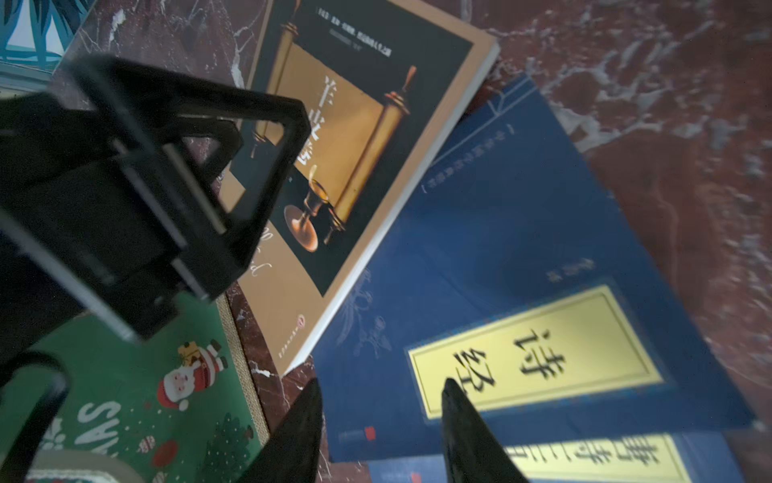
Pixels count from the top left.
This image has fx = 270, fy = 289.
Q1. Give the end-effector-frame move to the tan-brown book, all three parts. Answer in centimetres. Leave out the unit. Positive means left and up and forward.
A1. (-0.1, 9.9, 9.3)

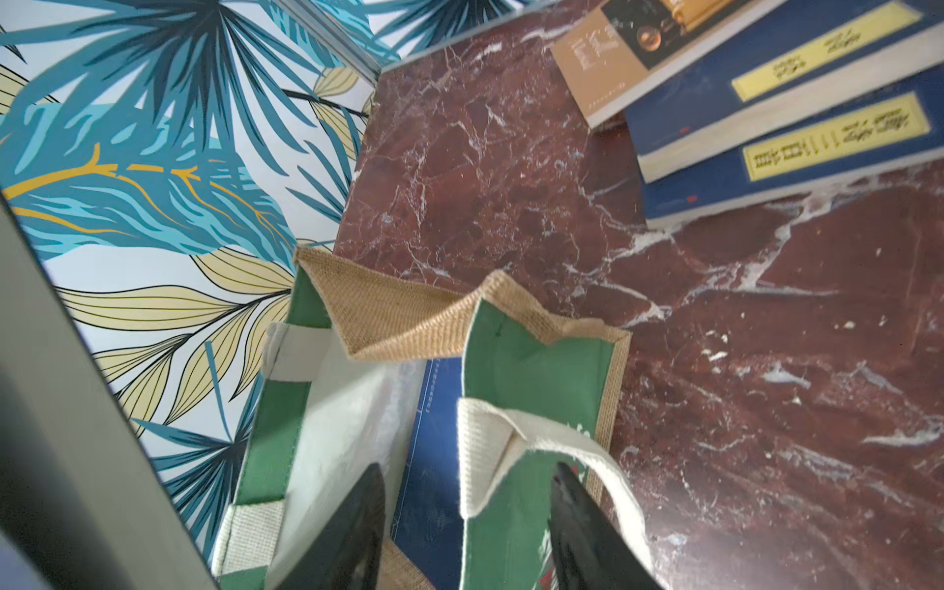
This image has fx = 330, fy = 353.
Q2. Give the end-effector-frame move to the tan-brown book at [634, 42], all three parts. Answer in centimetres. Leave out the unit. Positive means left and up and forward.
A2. (-17.4, 14.9, 35.3)

